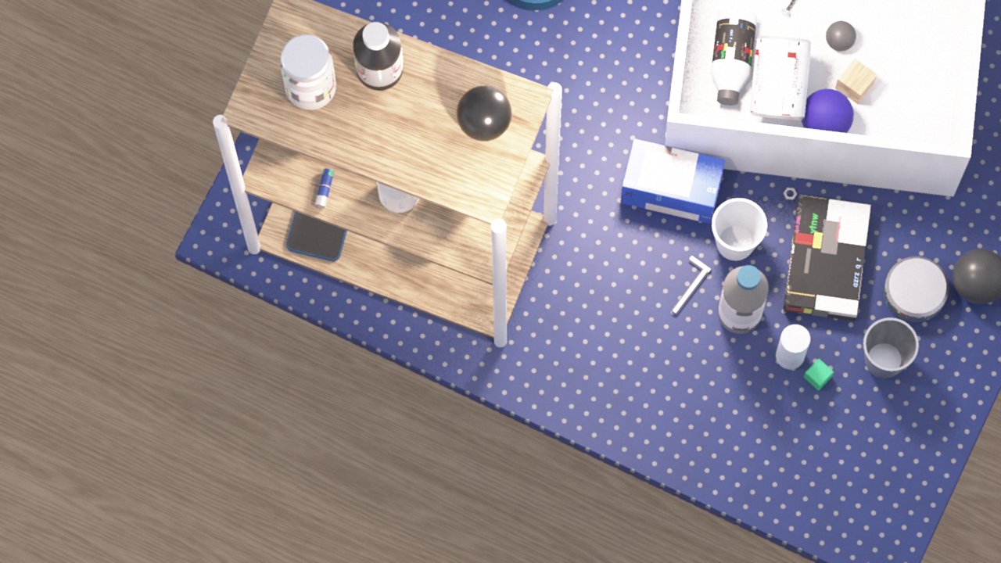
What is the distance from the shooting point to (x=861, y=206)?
4.37m

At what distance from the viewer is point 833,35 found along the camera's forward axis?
14.517 ft

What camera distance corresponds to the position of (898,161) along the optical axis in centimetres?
429.2

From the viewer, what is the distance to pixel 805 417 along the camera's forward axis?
14.165ft

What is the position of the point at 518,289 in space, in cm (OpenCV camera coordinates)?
(2.5, 1.1, 436.0)

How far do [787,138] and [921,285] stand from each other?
278 mm

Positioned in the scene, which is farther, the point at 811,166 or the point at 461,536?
the point at 461,536

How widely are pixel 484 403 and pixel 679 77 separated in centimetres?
50.9

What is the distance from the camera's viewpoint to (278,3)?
3.92m

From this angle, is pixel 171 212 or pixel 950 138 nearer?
pixel 950 138

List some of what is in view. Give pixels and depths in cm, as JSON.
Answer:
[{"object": "hex key", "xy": [694, 284], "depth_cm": 436.1}, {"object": "bottle", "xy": [378, 56], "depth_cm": 379.9}]

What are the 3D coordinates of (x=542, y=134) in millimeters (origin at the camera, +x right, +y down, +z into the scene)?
(57, -201, 4430)

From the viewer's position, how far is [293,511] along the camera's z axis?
5141 millimetres

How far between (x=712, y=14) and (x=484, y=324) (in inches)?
21.55

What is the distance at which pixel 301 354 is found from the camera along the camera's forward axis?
5.21 meters

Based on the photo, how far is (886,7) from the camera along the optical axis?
4476 millimetres

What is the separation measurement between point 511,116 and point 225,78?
158.5cm

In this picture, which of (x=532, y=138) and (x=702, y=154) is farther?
(x=702, y=154)
